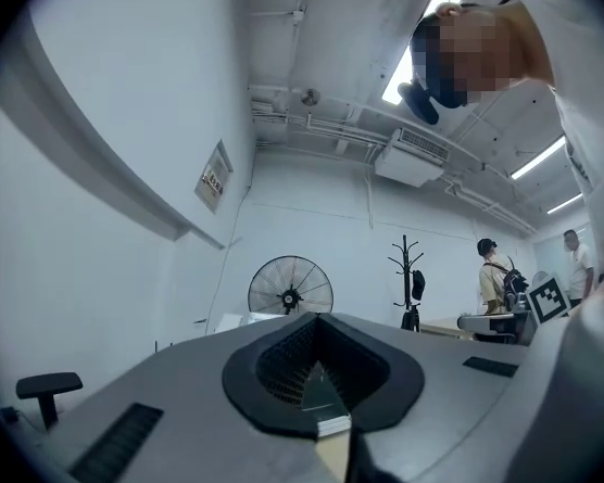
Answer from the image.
Operator: Find the fan and give the pixel. Not visible? Then just say "n/a".
Robot: 290,290
Operator: Distance of the coat stand from the lens? Not visible? Then just say "n/a".
Robot: 4.7 ft
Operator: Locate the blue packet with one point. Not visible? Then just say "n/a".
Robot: n/a
